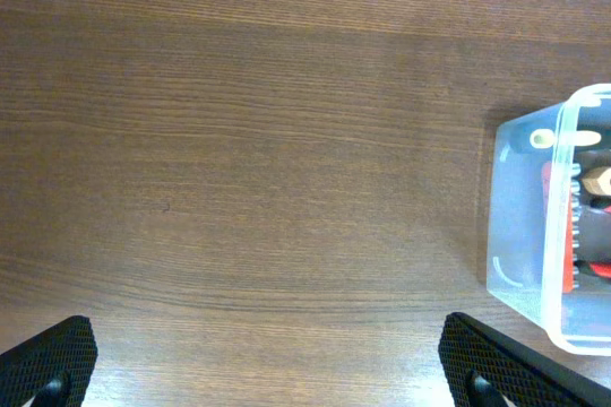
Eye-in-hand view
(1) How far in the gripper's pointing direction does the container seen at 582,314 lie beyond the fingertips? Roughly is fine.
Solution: Close to 8 inches.
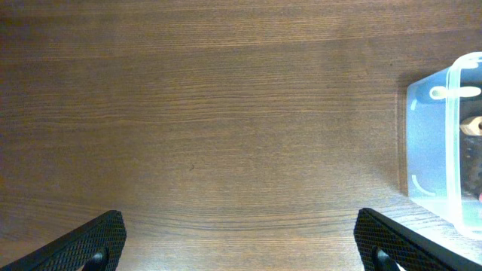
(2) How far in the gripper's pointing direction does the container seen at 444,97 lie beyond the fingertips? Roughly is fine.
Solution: Close to 7 inches.
